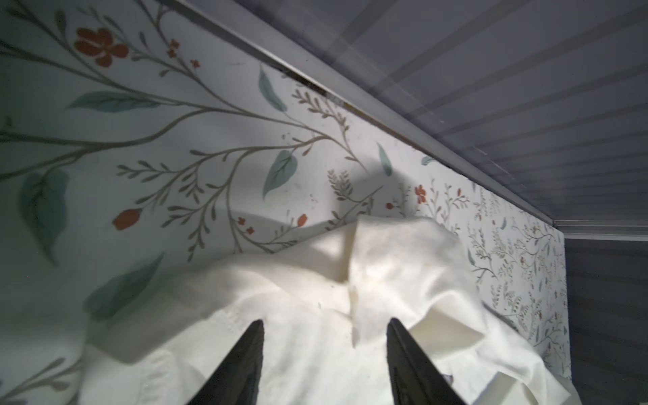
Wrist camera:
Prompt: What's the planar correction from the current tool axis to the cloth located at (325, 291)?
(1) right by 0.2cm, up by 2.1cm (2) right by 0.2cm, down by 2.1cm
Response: 2

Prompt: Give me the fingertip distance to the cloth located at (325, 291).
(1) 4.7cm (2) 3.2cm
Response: 1

